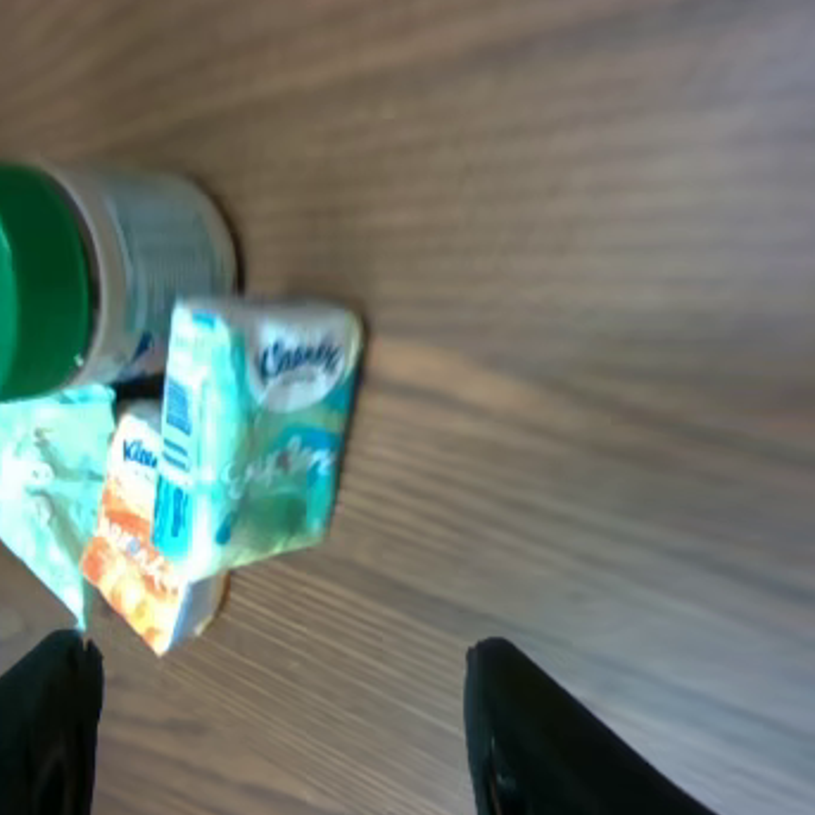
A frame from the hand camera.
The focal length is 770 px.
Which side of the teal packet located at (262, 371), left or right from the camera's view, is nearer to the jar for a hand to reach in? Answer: left
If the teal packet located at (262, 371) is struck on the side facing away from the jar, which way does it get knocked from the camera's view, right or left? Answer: left
